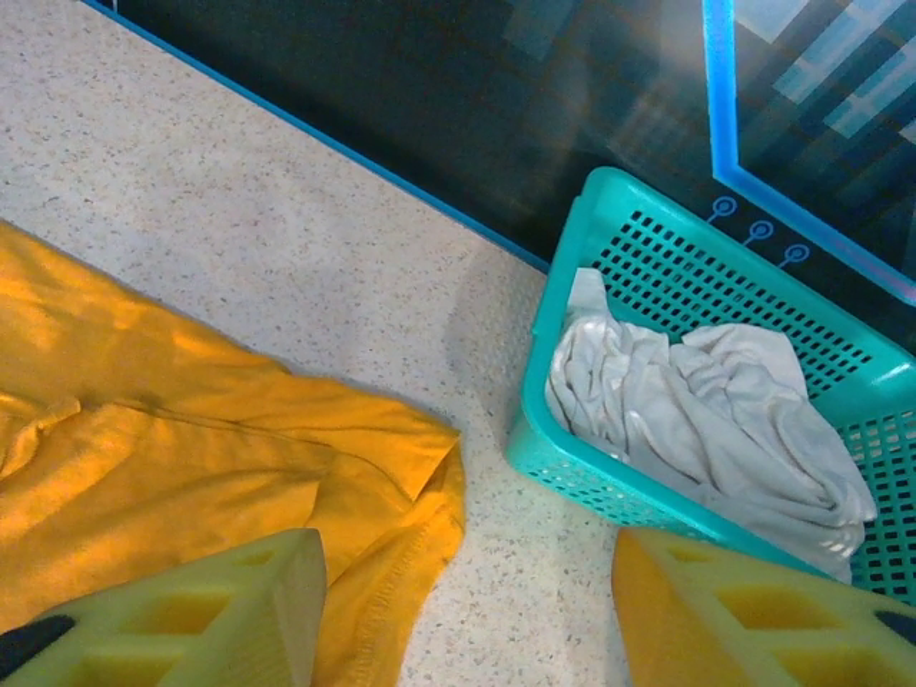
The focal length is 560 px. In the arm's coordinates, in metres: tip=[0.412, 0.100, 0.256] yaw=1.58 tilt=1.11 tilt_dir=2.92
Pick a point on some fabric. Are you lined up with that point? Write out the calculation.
Fabric: at (163, 447)
Where the gripper would land if it went straight down: (274, 671)
Error right in the image ≈ -0.077 m
Error up in the image ≈ 0.104 m
Image right, in the arm's axes = (cos(yaw), sin(yaw)) = (cos(1.58), sin(1.58)) = (-0.009, 1.000)
Image up, in the arm's axes = (-sin(yaw), cos(yaw)) = (-1.000, -0.009)
Move = error right · image right + error up · image up = -0.077 · (-0.009, 1.000) + 0.104 · (-1.000, -0.009) = (-0.103, -0.078) m
Goal = tip + move = (0.412, 0.100) + (-0.103, -0.078) = (0.309, 0.022) m
Length of the move = √((-0.103)² + (-0.078)²) = 0.129 m
Lined up (within 0.02 m)? 0.129 ≥ 0.02, so no
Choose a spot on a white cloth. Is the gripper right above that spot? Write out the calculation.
White cloth: at (710, 414)
Where the gripper would land if it went straight down: (274, 671)
Error right in the image ≈ 0.294 m
Error up in the image ≈ 0.179 m
Image right, in the arm's axes = (cos(yaw), sin(yaw)) = (cos(1.58), sin(1.58)) = (-0.009, 1.000)
Image up, in the arm's axes = (-sin(yaw), cos(yaw)) = (-1.000, -0.009)
Move = error right · image right + error up · image up = 0.294 · (-0.009, 1.000) + 0.179 · (-1.000, -0.009) = (-0.182, 0.292) m
Goal = tip + move = (0.412, 0.100) + (-0.182, 0.292) = (0.230, 0.392) m
Length of the move = √((-0.182)² + 0.292²) = 0.344 m
Lined up (within 0.02 m)? 0.344 ≥ 0.02, so no
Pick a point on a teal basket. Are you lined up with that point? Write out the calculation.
Teal basket: at (679, 278)
Where the gripper would land if it went straight down: (274, 671)
Error right in the image ≈ 0.277 m
Error up in the image ≈ 0.295 m
Image right, in the arm's axes = (cos(yaw), sin(yaw)) = (cos(1.58), sin(1.58)) = (-0.009, 1.000)
Image up, in the arm's axes = (-sin(yaw), cos(yaw)) = (-1.000, -0.009)
Move = error right · image right + error up · image up = 0.277 · (-0.009, 1.000) + 0.295 · (-1.000, -0.009) = (-0.297, 0.274) m
Goal = tip + move = (0.412, 0.100) + (-0.297, 0.274) = (0.115, 0.374) m
Length of the move = √((-0.297)² + 0.274²) = 0.404 m
Lined up (within 0.02 m)? 0.404 ≥ 0.02, so no
